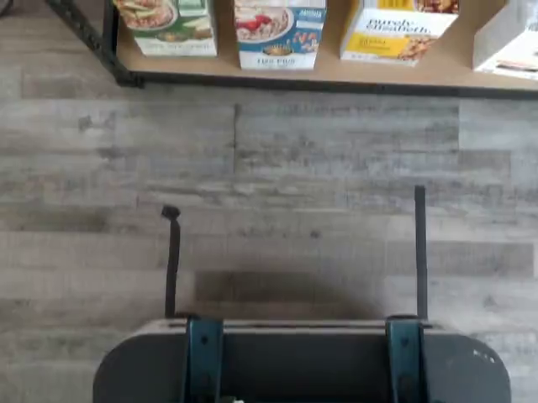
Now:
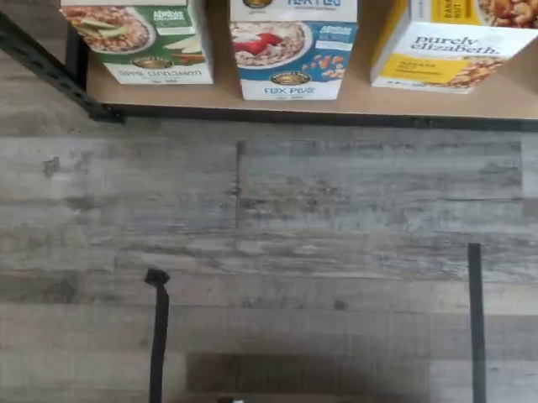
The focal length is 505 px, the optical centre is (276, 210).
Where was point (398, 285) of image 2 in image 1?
[361, 218]
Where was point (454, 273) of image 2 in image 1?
[404, 209]
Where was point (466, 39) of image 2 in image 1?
[405, 21]
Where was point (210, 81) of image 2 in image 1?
[215, 54]
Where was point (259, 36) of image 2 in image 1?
[255, 17]
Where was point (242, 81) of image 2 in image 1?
[240, 52]
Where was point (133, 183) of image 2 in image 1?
[150, 137]
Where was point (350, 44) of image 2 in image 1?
[321, 24]
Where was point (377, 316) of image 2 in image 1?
[344, 242]
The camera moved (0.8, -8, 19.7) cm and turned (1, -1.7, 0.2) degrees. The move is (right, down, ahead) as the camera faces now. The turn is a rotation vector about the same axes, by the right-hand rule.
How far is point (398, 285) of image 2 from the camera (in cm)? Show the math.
In image 1: (361, 218)
Lens distortion: small
Without the rotation = (361, 218) rotated by (-1, 1.7, -0.2) degrees = (377, 227)
Parallax in y = 227 - 285 = -58 px
Pixels from centre = 227 - 210 = 17 px
Depth = (focal length * move down - pixels from centre * move ahead) / parallax = (505 * (-8) - 17 * 19.7) / (-58) = (-4040 - 334.9) / (-58) = -4374.9 / (-58) = 75.4 cm
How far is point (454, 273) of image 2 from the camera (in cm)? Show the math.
In image 1: (404, 209)
Lens distortion: small
Without the rotation = (404, 209) rotated by (-1, 1.7, -0.2) degrees = (420, 217)
Parallax in y = 217 - 273 = -56 px
Pixels from centre = 217 - 210 = 7 px
Depth = (focal length * move down - pixels from centre * move ahead) / parallax = (505 * (-8) - 7 * 19.7) / (-56) = (-4040 - 137.9) / (-56) = -4177.9 / (-56) = 74.6 cm
